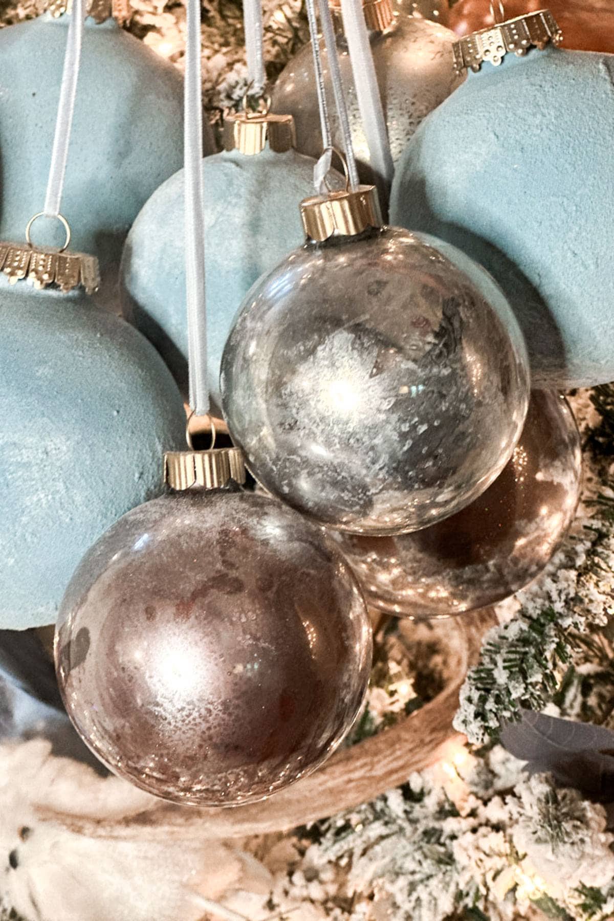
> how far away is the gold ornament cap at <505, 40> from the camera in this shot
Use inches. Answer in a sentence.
Measured from the camera, the gold ornament cap at <505, 40> is 12.6 inches away.
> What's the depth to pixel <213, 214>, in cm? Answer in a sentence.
Pixel <213, 214> lies at roughly 32.5 centimetres from the camera.
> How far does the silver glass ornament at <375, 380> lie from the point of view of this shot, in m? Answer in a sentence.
The silver glass ornament at <375, 380> appears at a camera distance of 0.268 metres.
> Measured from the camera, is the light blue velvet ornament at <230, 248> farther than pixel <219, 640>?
yes
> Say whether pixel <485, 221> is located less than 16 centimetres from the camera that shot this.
no
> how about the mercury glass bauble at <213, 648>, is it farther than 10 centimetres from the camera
yes
